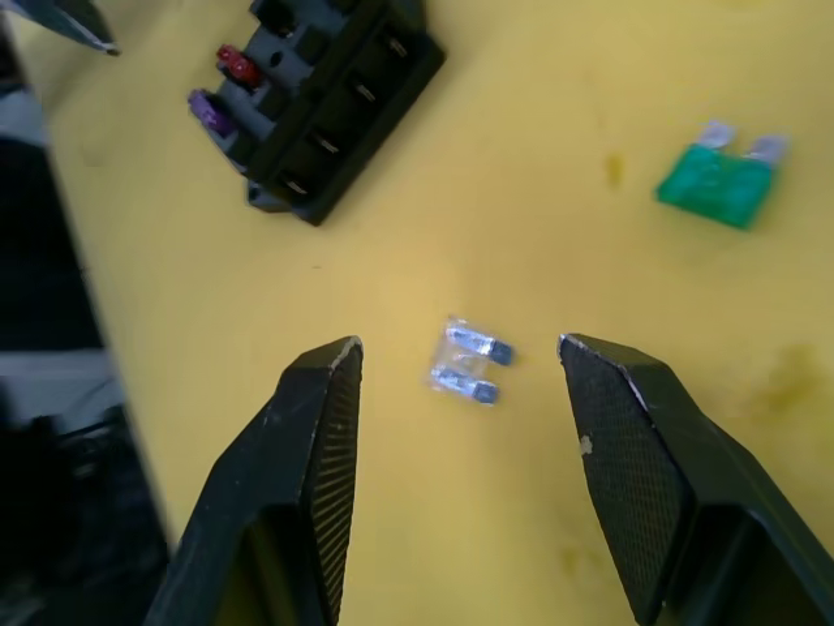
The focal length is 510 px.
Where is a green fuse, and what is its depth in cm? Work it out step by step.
Location: (725, 188)
Endpoints: (683, 156), (770, 186)
Span in pixels = √((770 - 683)² + (186 - 156)²) = 92 px
Actual span ≈ 1.7 cm
Depth = focal length × actual span / span in pixels = 510 × 1.7 / 92 = 9.4 cm
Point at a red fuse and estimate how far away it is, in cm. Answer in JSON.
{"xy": [239, 64], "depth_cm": 14.4}
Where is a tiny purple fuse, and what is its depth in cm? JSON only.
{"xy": [206, 111], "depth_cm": 14.9}
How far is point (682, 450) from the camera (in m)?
0.063
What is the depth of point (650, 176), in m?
0.110
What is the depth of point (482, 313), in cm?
12.3
